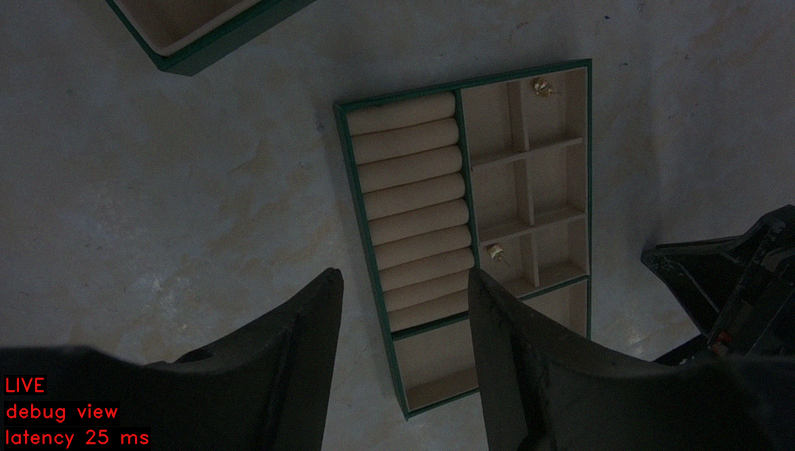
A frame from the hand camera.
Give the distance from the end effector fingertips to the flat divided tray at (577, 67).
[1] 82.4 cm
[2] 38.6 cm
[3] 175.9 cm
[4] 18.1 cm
[4]
